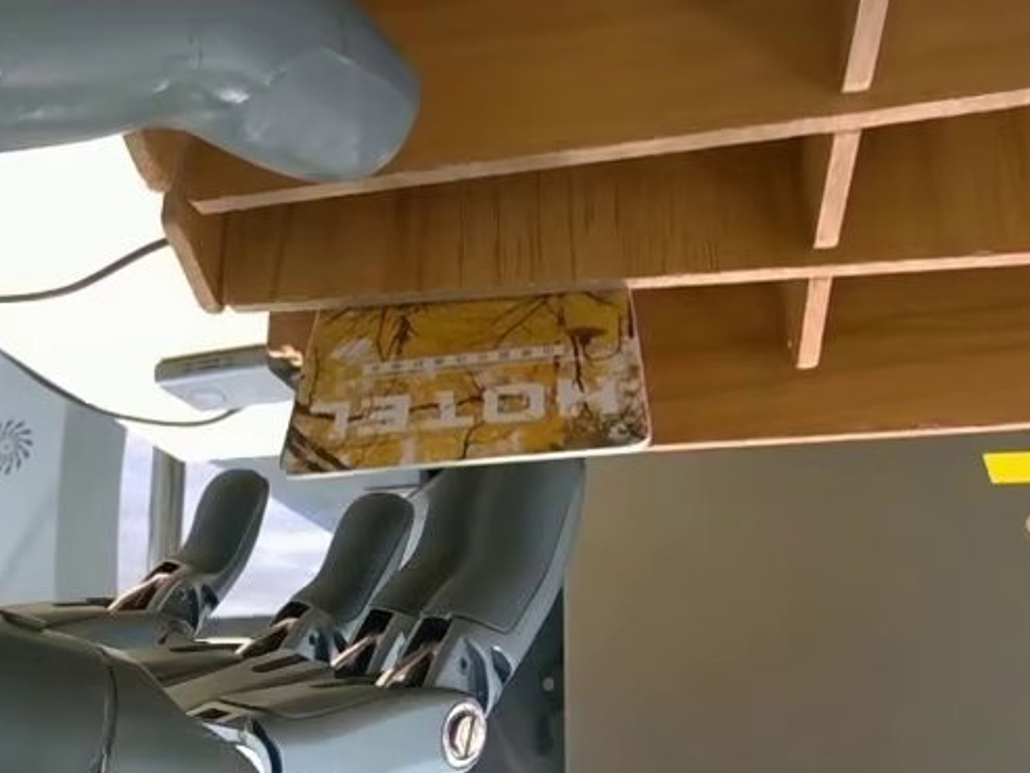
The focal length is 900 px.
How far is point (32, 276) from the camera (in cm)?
40.8
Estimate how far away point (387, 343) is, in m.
0.153
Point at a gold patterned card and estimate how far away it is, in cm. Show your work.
Pixel: (485, 381)
Endpoints: (296, 394), (642, 369)
Apparent span = sqrt((642 - 296)**2 + (394 - 369)**2) = 347 px
Physical span ~ 5.5 cm
Distance from the camera = focal length * physical span / apparent span = 900 * 5.5 / 347 = 14.3 cm
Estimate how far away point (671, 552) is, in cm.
31.3
